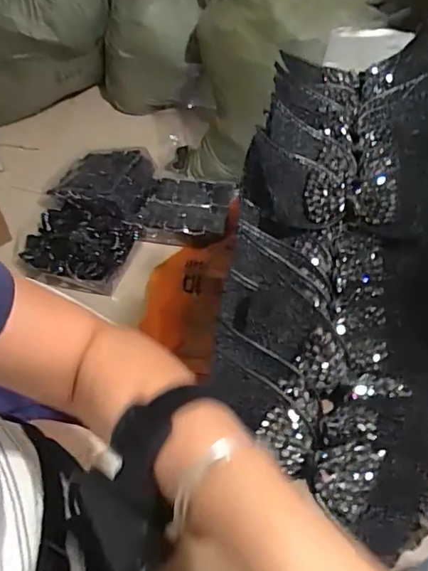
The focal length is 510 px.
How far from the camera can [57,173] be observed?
61.45 inches

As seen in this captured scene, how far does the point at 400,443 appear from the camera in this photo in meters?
0.395

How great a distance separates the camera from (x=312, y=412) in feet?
1.370

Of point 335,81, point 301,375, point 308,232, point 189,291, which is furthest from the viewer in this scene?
point 189,291

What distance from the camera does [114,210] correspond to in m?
1.334

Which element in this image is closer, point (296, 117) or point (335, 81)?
point (296, 117)

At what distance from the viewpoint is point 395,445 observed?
0.395 m

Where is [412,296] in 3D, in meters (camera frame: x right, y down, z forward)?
(0.170, 0.010, 0.437)

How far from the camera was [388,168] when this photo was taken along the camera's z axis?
524mm

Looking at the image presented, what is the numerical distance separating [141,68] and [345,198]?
1.229 metres

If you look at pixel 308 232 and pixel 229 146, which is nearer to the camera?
pixel 308 232

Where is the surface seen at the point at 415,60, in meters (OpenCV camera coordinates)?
(0.243, -0.271, 0.601)

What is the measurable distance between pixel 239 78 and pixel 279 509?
4.142 ft

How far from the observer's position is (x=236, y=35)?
1.264 metres

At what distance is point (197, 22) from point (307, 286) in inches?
51.77

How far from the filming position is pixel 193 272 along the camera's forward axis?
4.124ft

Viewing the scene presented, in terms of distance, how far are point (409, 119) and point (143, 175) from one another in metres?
0.957

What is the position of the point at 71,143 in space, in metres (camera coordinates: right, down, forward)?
(-0.461, -0.459, 1.641)

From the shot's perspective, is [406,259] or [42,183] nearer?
[406,259]

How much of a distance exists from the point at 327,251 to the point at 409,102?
0.226m

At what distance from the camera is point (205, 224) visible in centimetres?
134.4

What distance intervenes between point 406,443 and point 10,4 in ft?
5.110

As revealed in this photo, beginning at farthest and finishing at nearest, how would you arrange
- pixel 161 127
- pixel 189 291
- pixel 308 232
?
pixel 161 127
pixel 189 291
pixel 308 232
